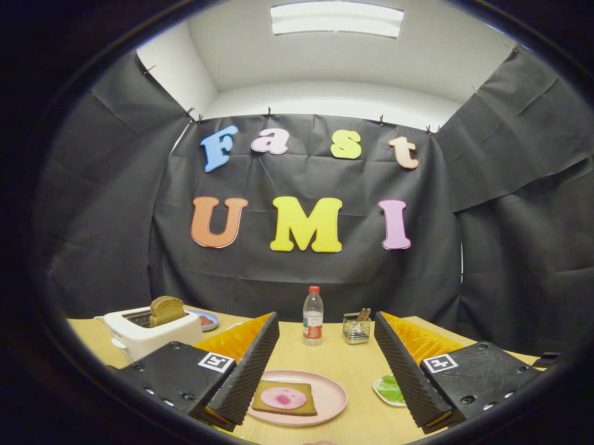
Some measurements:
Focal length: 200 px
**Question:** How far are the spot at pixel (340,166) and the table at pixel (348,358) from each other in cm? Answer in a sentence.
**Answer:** The estimated distance from the table at pixel (348,358) to the spot at pixel (340,166) is 106.8 cm.

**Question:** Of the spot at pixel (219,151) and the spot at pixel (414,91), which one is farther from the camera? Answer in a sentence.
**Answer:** Between the spot at pixel (414,91) and the spot at pixel (219,151), the one lying at greater depth is the spot at pixel (414,91).

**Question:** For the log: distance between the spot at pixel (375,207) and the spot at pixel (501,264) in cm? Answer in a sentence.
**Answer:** The Euclidean distance from the spot at pixel (375,207) to the spot at pixel (501,264) measures 78.2 cm.

